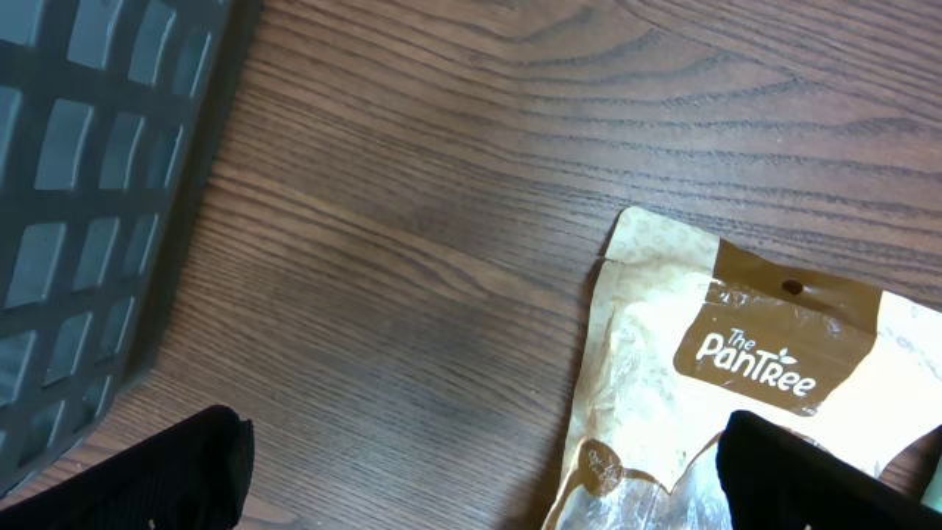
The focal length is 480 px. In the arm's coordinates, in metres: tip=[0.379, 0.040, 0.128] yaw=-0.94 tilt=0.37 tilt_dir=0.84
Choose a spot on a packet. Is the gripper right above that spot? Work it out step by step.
Packet: pixel (727, 331)
Going straight down, the gripper lands at: (493, 311)
Gap right in the picture ~ 0.099 m
Gap up in the picture ~ -0.003 m
Picture right, in the arm's axes = (cos(yaw), sin(yaw)) = (cos(-0.94), sin(-0.94)) = (0.590, -0.808)
Picture up, in the arm's axes = (-sin(yaw), cos(yaw)) = (0.808, 0.590)
Move = gap right * picture right + gap up * picture up = 0.099 * (0.590, -0.808) + (-0.003) * (0.808, 0.590) = (0.056, -0.082) m
Target = tip + move = (0.379, 0.040) + (0.056, -0.082) = (0.435, -0.042) m
Length of the move = sqrt(0.056**2 + (-0.082)**2) = 0.099 m
Lined up (within 0.02 m)? 0.099 >= 0.02, so no
